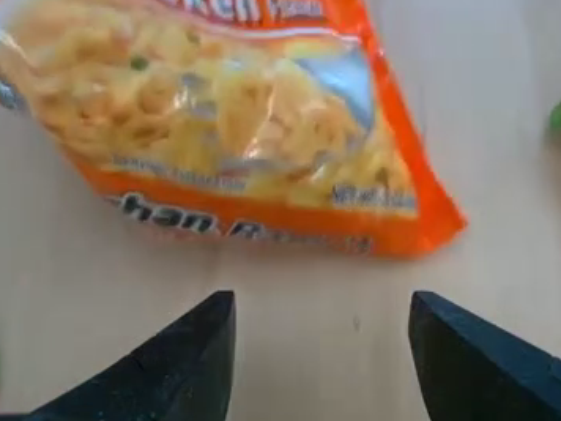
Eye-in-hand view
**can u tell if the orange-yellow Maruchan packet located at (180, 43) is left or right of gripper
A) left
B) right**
A)

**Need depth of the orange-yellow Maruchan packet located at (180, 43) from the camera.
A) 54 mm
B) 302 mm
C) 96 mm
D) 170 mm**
C)

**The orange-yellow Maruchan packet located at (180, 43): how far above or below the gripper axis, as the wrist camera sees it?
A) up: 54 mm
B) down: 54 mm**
A)

